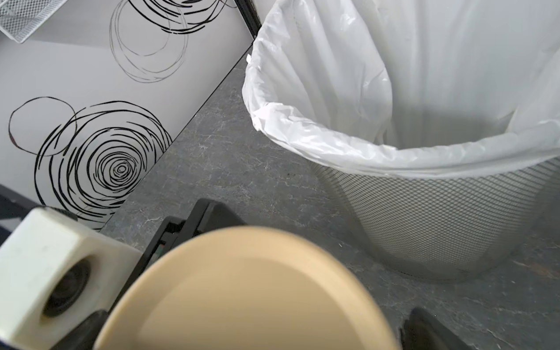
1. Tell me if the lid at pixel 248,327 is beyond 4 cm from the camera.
yes
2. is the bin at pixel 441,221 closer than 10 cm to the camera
no
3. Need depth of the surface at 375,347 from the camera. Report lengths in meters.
about 0.077 m
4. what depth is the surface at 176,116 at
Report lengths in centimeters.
about 79.1 cm
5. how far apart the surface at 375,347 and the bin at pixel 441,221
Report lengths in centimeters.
about 18.2 cm
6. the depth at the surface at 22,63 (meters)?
about 0.521 m
